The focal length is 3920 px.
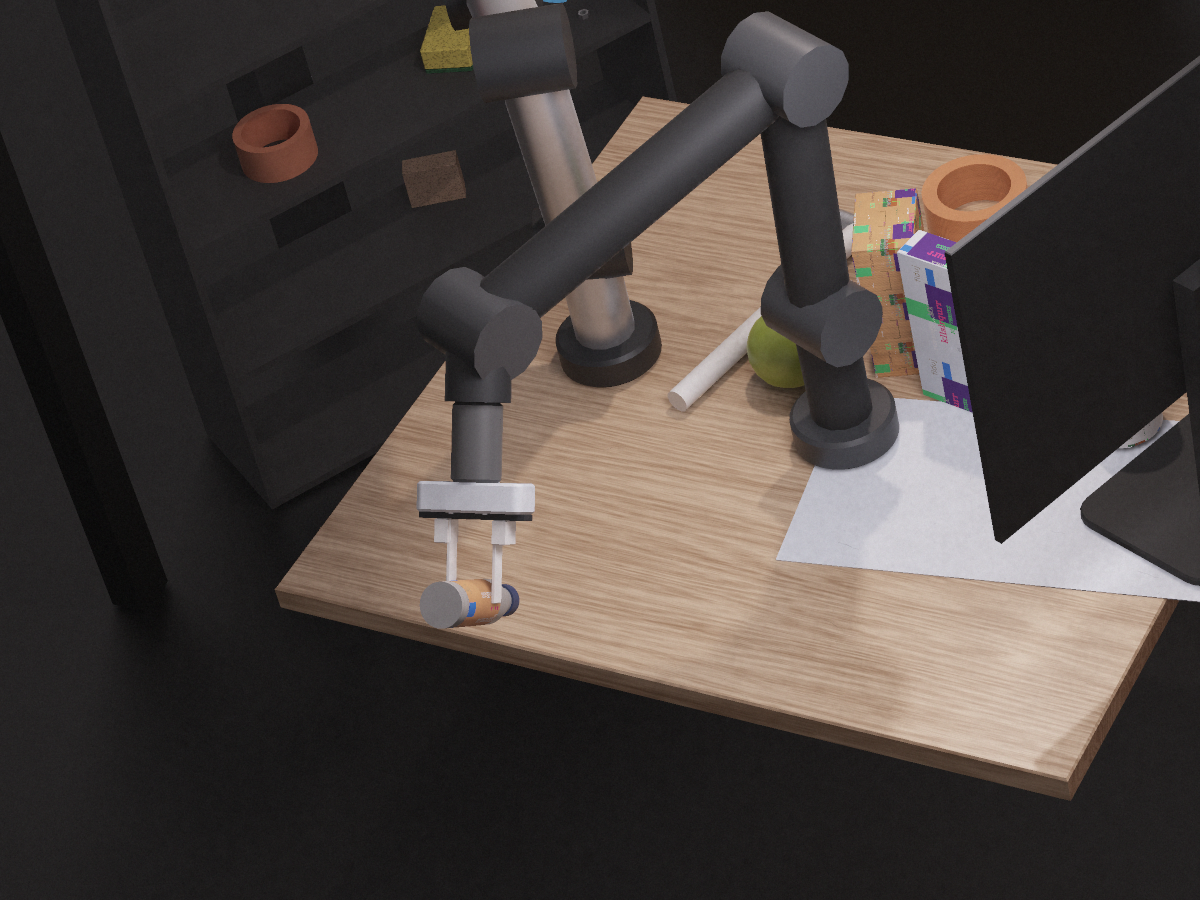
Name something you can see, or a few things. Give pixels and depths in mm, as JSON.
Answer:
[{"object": "bottle", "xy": [465, 603], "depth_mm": 3512}]

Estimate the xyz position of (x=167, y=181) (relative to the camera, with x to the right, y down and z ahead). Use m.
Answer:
(-0.524, -0.325, 4.755)

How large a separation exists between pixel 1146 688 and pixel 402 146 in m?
1.153

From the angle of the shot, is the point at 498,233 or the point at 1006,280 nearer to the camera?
the point at 1006,280

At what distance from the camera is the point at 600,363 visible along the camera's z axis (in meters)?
3.922

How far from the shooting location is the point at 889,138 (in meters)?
4.154

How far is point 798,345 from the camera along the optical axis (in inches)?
146.70

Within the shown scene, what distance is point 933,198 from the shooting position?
3.989 metres

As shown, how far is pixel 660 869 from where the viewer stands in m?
4.516

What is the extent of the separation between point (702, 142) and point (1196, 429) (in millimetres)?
523

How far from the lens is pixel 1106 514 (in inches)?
143.90

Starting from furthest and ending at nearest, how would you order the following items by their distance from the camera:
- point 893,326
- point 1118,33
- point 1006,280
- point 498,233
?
point 1118,33
point 498,233
point 893,326
point 1006,280

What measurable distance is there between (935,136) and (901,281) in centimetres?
166.3

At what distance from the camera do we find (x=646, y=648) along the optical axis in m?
3.658

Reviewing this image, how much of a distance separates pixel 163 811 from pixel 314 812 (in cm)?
19.3

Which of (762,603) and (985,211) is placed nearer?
(762,603)

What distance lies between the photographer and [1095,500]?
144.56 inches

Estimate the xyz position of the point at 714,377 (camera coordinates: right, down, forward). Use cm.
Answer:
(11.4, -7.2, 390.1)
